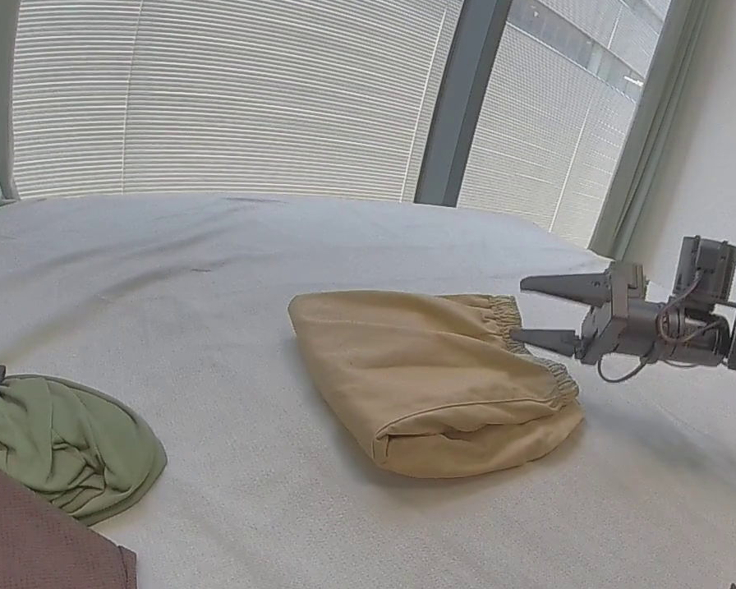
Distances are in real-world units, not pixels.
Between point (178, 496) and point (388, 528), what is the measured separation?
0.453ft

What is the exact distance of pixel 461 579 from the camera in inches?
8.30

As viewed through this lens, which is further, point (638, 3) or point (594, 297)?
point (638, 3)

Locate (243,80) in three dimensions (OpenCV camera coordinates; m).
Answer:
(-0.366, -0.590, 1.196)

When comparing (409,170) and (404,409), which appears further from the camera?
(409,170)

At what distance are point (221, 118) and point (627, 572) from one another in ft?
4.398

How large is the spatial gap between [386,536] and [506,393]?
6.09 inches

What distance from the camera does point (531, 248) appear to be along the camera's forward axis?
1.130m

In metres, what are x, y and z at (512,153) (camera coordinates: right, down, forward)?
(0.535, -0.575, 1.617)

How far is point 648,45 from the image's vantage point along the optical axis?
1628 mm

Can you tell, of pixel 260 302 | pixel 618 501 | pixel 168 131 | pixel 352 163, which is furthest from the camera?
pixel 352 163

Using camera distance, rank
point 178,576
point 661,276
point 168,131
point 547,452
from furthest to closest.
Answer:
1. point 661,276
2. point 168,131
3. point 547,452
4. point 178,576

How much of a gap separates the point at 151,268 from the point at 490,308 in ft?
1.484

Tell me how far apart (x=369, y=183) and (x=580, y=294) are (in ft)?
4.136

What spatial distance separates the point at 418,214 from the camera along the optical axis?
127.2 centimetres

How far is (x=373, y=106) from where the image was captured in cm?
141.9

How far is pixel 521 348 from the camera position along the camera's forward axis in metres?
0.429

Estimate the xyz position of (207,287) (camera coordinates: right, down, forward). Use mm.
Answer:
(-202, -12, 556)

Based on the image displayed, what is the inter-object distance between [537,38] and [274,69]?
936 millimetres

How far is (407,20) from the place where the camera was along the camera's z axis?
1341 millimetres

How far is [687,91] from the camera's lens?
159.0 cm

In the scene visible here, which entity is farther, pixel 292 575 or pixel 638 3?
pixel 638 3

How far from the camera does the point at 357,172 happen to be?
149.3 centimetres
